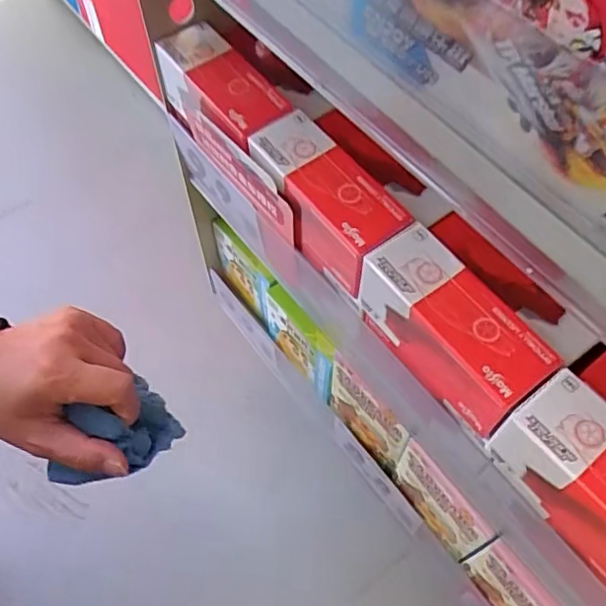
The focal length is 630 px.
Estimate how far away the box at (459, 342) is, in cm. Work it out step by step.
Endpoints: (367, 253), (521, 401)
Actual size ≈ 9.3 cm
Size in pixels = √((521 - 367)² + (401 - 253)²) = 214 px
Depth = focal length · actual size / size in pixels = 630 · 9.3 / 214 = 27.4 cm
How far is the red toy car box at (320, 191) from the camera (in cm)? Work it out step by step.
Endpoints: (252, 135), (373, 249)
Actual size ≈ 8.1 cm
Size in pixels = √((373 - 252)² + (249 - 135)²) = 166 px
Depth = focal length · actual size / size in pixels = 630 · 8.1 / 166 = 30.7 cm
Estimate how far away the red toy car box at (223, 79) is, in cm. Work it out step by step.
Endpoints: (160, 40), (258, 131)
Actual size ≈ 7.1 cm
Size in pixels = √((258 - 160)² + (131 - 40)²) = 134 px
Depth = focal length · actual size / size in pixels = 630 · 7.1 / 134 = 33.4 cm
